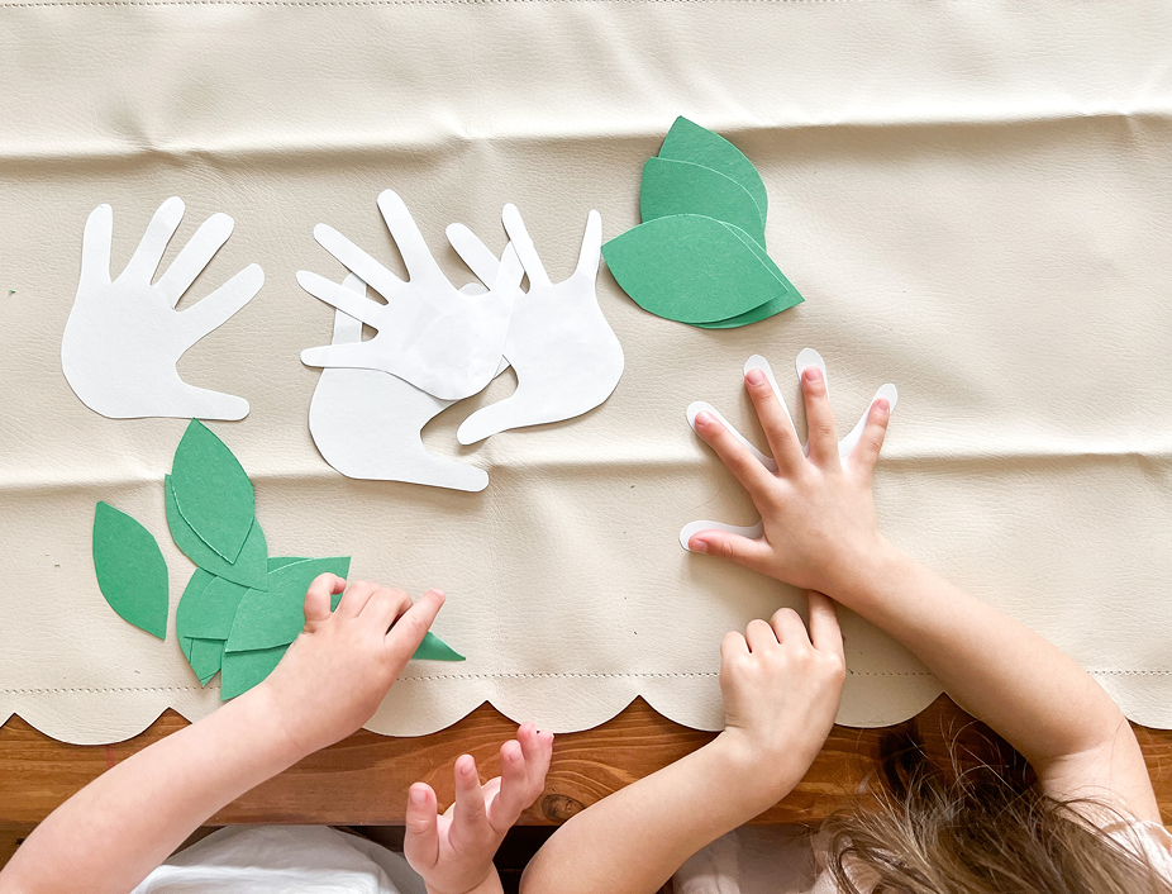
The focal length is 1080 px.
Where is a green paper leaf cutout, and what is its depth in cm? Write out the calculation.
Position in the image: (690, 270)
Edge pixels: (603, 251), (786, 289)
Size in pixels = sqrt((786 - 603)**2 + (289 - 251)**2) = 187 px
True size ~ 11.0 cm
Distance = focal length * true size / size in pixels = 1080 * 11.0 / 187 = 63.5 cm
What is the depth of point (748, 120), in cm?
64.1
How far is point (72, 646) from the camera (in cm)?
62.7
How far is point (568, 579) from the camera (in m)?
0.63
